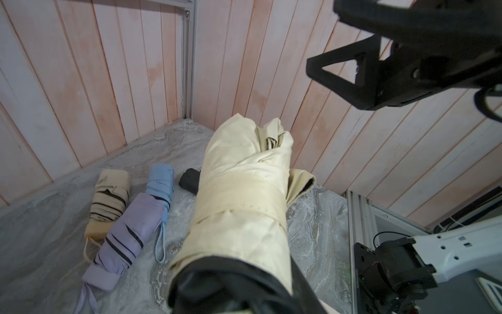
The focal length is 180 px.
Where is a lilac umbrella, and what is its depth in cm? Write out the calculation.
Pixel: (122, 233)
Edges: (101, 246), (130, 266)
Span in pixels = √((130 - 101)² + (266 - 246)²) = 35 px
True span ≈ 6.0 cm
Distance = focal length × true span / span in pixels = 180 × 6.0 / 35 = 30.9 cm
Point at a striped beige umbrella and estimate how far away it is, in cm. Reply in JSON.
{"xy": [110, 195], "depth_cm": 38.0}
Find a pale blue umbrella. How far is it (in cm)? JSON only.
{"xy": [161, 184], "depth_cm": 42.8}
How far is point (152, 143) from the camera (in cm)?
59.4
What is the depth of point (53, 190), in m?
0.405
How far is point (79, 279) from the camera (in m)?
0.301
